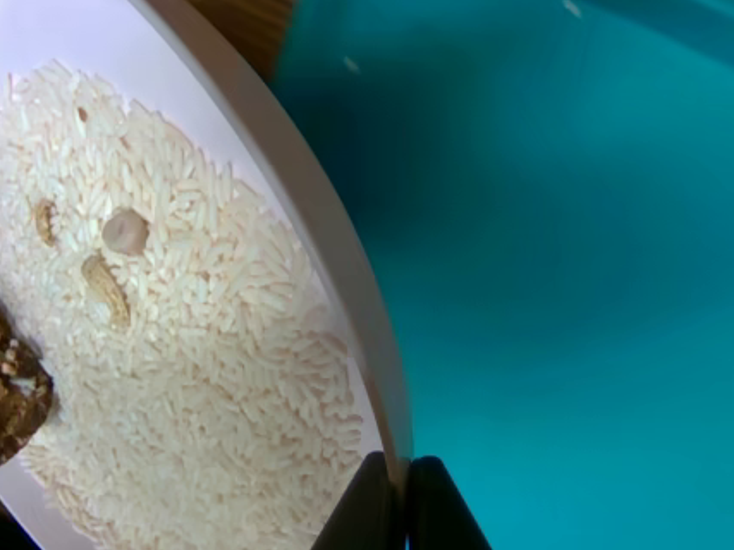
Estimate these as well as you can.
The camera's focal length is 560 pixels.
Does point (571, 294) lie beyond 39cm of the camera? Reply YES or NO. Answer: NO
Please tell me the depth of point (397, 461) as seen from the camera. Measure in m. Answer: I'd say 0.082m.
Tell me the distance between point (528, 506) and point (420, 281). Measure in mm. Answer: roughly 117mm
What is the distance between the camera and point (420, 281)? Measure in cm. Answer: That's 23.7cm.
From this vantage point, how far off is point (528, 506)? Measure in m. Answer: It's 0.250m away.
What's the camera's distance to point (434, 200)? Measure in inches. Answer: Its depth is about 8.9in.
